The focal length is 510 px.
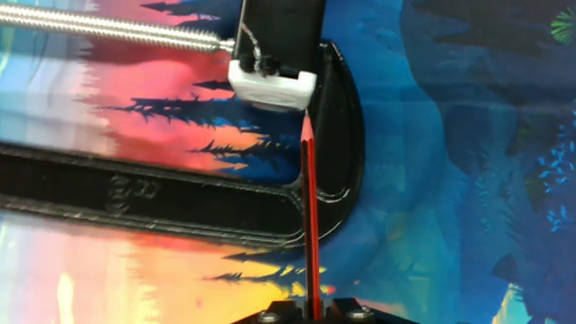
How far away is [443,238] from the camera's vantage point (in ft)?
1.13

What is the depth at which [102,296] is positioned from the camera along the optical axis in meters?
0.34

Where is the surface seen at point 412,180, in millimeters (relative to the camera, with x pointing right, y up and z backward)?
(84, -13, -339)

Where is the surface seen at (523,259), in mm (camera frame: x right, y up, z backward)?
(162, -67, -344)

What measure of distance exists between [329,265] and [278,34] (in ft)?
0.51

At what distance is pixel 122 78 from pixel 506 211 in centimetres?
27.3

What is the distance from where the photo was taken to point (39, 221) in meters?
0.34

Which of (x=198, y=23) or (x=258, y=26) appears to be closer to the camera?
(x=258, y=26)

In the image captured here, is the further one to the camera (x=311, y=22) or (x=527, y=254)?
(x=527, y=254)

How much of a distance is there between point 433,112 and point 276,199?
0.12 meters

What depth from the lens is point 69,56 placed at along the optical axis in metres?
0.34

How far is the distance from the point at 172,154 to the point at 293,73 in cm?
11.6

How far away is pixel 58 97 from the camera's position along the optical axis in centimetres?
34.3

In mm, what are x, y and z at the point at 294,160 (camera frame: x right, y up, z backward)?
(5, 1, -346)

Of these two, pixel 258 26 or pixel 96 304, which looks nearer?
pixel 258 26

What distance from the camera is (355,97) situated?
332mm

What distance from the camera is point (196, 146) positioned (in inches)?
13.59

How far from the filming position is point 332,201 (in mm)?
331

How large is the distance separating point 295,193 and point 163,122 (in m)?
0.10

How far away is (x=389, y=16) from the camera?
0.35 metres

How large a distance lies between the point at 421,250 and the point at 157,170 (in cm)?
18.3
